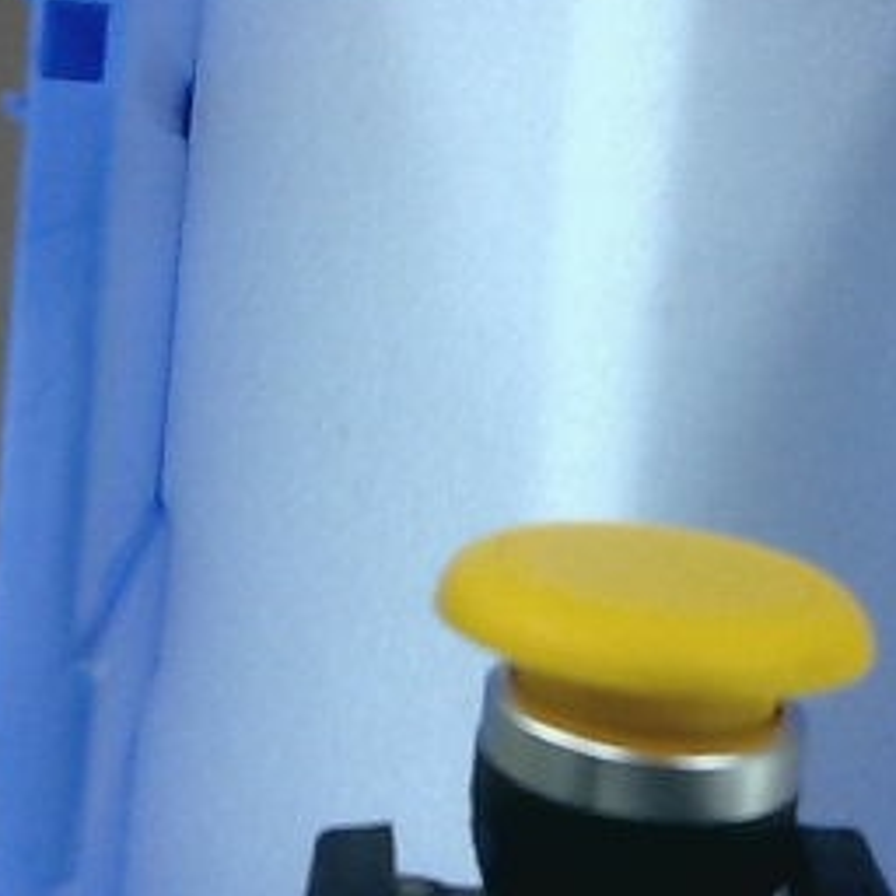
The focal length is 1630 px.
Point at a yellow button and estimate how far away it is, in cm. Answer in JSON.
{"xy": [659, 638], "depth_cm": 14.7}
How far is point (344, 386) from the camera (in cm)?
32.3
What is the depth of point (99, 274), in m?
0.211
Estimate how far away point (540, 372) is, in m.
0.327
